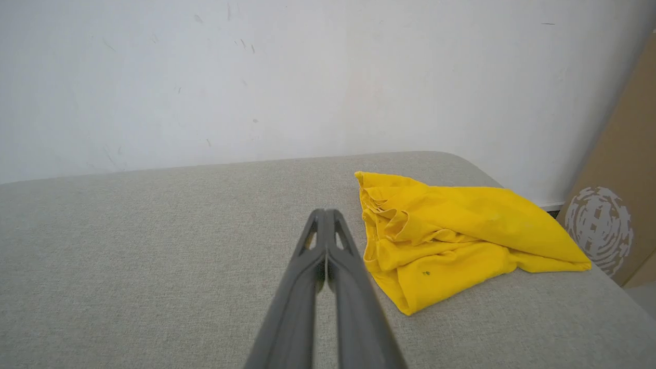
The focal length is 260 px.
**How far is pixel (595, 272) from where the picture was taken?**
26.3 centimeters.

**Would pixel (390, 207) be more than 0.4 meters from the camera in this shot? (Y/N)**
N.

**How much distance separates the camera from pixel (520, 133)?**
67.1 centimeters.

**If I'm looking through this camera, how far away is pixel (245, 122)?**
61.4 centimeters.

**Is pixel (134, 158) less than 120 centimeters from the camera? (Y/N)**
Y.

